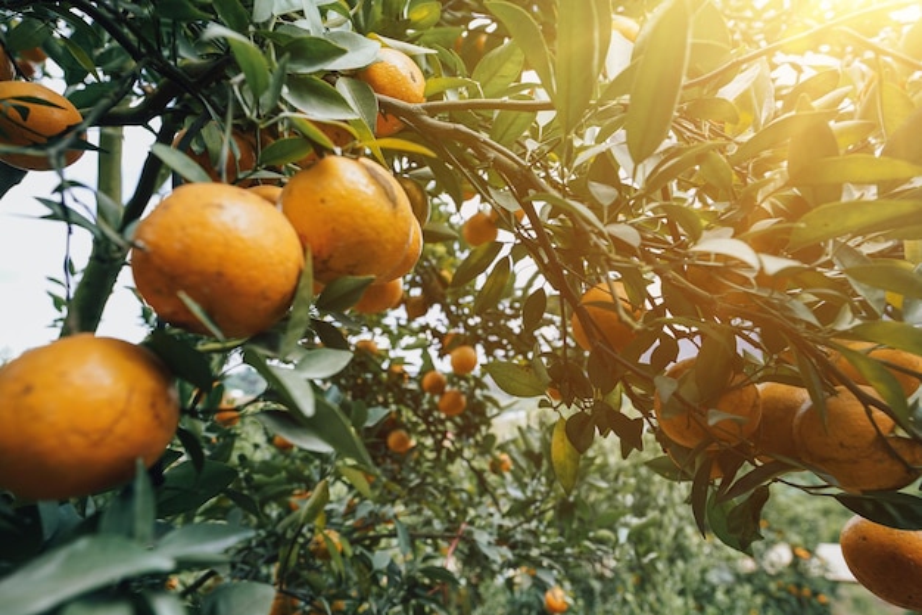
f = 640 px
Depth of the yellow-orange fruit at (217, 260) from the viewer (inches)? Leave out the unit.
11.0

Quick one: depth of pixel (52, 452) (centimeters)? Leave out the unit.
25.2

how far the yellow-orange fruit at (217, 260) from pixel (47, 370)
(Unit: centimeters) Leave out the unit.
7.9

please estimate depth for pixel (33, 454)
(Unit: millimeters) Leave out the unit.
251

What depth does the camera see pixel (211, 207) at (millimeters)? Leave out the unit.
285

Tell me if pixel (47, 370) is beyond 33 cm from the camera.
no

